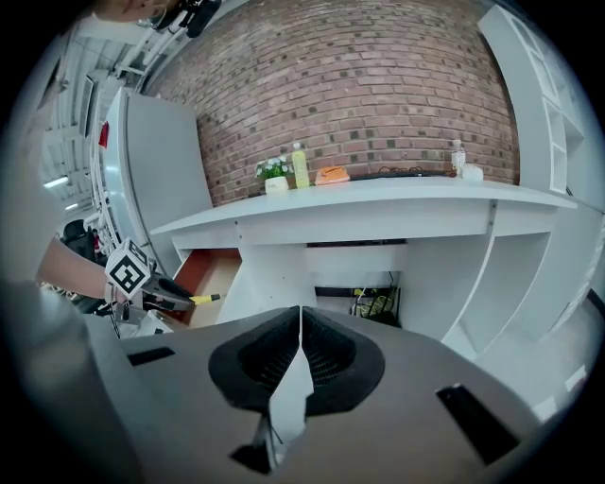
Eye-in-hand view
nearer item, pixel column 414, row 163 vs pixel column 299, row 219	pixel column 299, row 219
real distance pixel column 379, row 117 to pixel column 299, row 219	0.734 m
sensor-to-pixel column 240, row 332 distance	0.067 m
